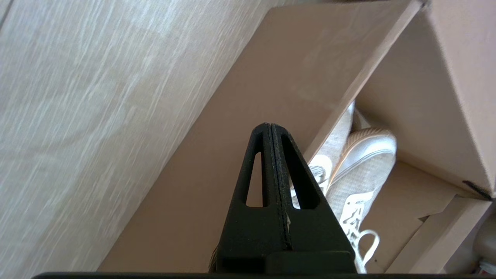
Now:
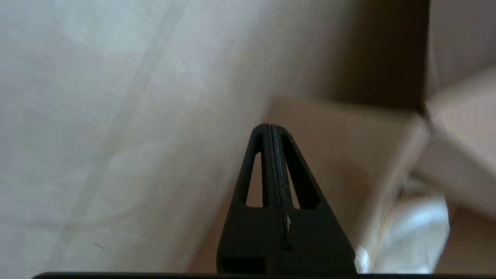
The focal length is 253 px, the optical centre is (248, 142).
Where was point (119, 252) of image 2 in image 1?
[22, 180]
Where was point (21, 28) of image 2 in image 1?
out of view
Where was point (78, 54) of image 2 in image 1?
out of view
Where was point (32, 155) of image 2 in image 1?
out of view
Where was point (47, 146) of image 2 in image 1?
out of view
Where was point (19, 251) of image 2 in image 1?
out of view
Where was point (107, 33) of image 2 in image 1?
out of view
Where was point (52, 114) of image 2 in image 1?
out of view
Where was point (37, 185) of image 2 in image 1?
out of view
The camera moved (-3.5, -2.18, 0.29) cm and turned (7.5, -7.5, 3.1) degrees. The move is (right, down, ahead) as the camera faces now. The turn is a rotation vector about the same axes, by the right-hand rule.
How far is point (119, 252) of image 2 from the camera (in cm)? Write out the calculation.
In image 1: (22, 180)
Lens distortion: small
Corrected for the turn = (22, 180) rotated by (-7.5, 7.5, -3.1) degrees = (73, 220)
Parallax in x = 73 - 119 = -46 px
Pixels from centre = 73 - 248 = -175 px
Depth = (focal length * move right - pixels from centre * move ahead) / parallax = (253 * (-3.5) - (-175) * 0.29) / (-46) = (-885.5 - (-50.75)) / (-46) = -834.75 / (-46) = 18.1 cm
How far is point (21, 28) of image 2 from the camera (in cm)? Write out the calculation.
In image 1: out of view, so can't triangulate
Depth by eye ~ 12.5 cm
